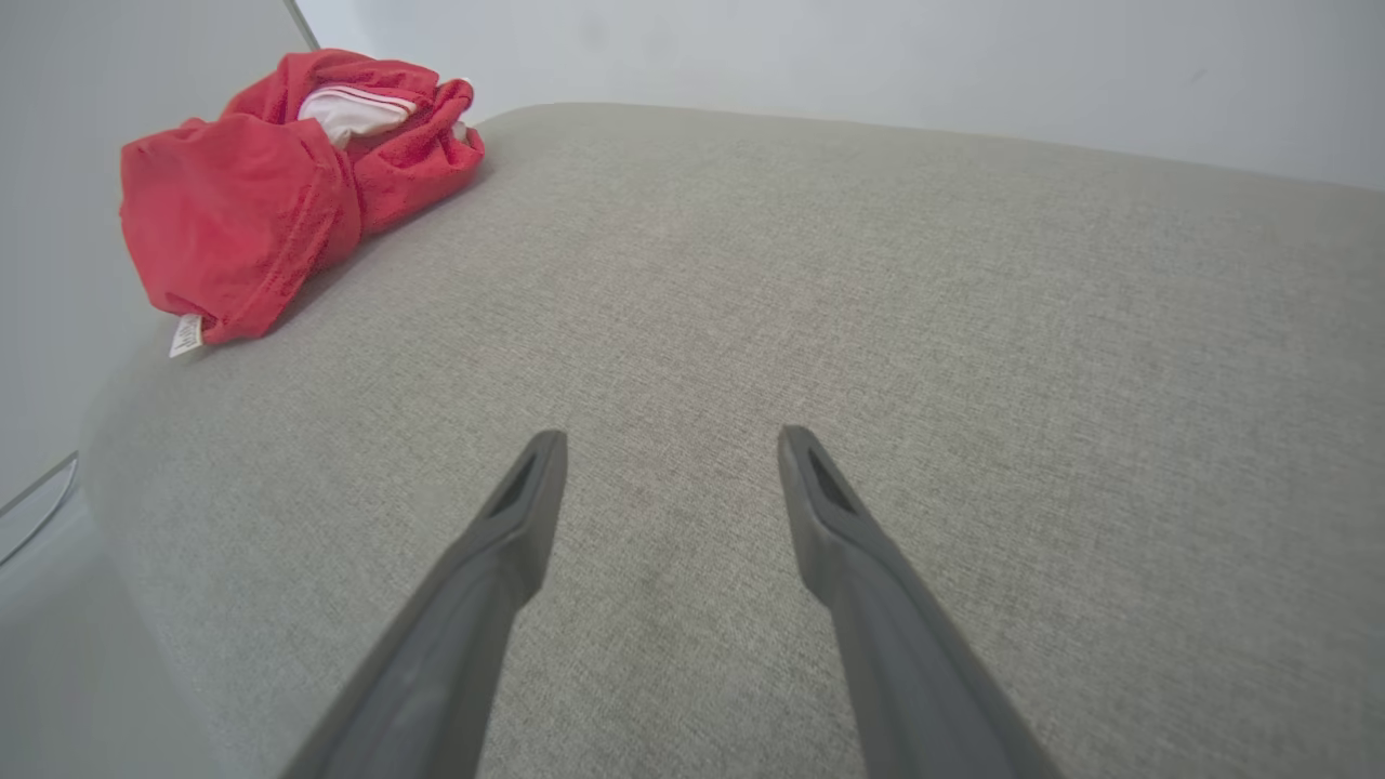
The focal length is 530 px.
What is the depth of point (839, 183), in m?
0.280
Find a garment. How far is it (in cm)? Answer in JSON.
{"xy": [238, 206], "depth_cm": 28.2}
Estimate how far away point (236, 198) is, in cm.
28.2
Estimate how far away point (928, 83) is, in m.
0.461
